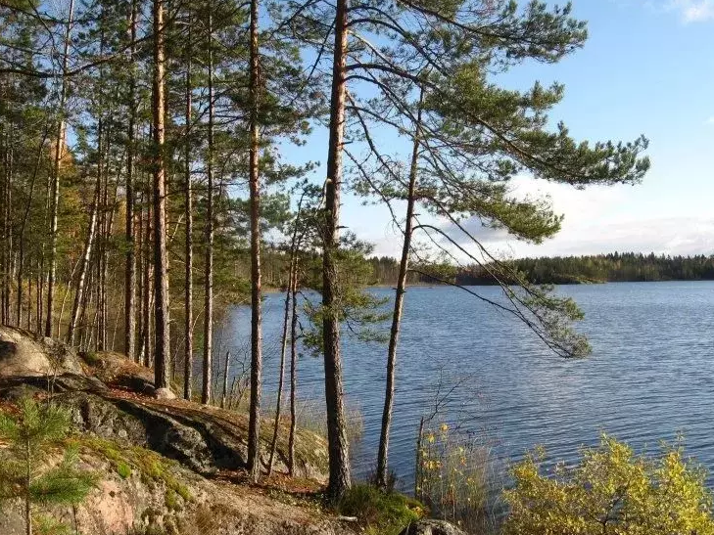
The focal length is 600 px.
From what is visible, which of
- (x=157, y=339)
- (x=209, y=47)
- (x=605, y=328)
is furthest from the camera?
(x=605, y=328)

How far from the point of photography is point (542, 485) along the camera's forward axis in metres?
8.90

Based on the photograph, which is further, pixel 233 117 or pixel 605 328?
pixel 605 328

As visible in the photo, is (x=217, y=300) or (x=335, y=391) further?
(x=217, y=300)

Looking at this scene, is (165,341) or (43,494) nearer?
(43,494)

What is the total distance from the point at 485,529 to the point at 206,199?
11140 millimetres

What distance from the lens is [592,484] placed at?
8.73 metres

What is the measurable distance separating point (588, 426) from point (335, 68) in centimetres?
1253

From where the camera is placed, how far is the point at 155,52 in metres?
9.66

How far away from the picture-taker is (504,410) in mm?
18562

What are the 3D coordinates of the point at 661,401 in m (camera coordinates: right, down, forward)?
(9.81, 4.32, 19.12)

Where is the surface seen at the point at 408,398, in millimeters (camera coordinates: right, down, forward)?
(1786, 4511, 20523)

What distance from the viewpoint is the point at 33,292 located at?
114 ft

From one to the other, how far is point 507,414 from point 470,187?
10511mm

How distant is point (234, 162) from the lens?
44.8 feet

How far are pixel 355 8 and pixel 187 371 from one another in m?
9.45

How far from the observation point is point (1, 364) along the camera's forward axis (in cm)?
1226

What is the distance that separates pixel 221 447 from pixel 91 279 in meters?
18.0

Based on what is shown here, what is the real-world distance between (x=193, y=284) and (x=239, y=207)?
5624 mm

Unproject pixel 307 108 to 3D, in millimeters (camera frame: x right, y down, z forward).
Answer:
(-874, -2799, 10560)

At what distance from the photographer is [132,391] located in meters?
13.1

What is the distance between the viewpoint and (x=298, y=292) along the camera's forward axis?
35.3 ft

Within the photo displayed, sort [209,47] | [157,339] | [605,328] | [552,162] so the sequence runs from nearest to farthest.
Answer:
[552,162], [209,47], [157,339], [605,328]
